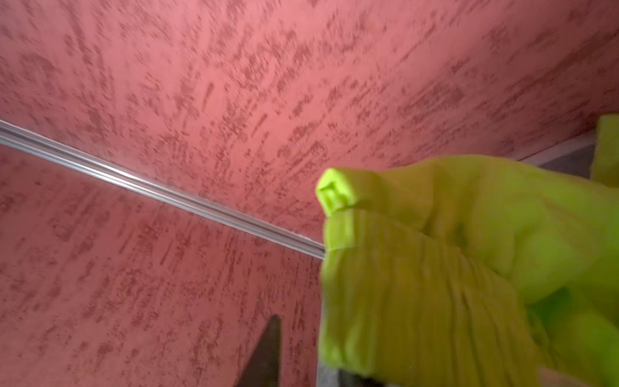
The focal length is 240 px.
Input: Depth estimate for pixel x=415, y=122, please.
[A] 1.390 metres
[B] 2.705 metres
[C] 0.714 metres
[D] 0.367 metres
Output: D
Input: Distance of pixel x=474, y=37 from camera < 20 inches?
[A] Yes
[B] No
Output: A
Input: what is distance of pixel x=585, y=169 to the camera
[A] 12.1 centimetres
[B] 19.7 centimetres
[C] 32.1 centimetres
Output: C
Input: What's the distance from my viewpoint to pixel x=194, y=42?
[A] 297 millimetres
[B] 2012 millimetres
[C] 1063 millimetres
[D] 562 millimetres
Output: A
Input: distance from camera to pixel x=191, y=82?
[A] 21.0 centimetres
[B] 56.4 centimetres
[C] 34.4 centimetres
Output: C
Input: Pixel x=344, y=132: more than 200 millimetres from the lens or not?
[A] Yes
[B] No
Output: A
